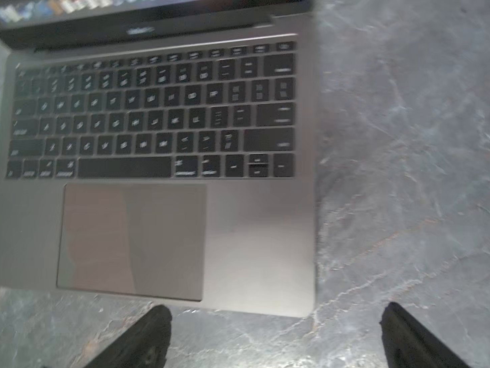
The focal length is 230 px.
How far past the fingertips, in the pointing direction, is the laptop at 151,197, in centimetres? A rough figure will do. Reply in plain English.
Depth-wise, along the approach, the laptop at 151,197 lies in front of the fingers by 11 cm.
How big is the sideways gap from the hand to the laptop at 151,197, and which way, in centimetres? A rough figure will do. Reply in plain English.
To be in line with the laptop at 151,197, the fingertips should slide 11 cm to the left.
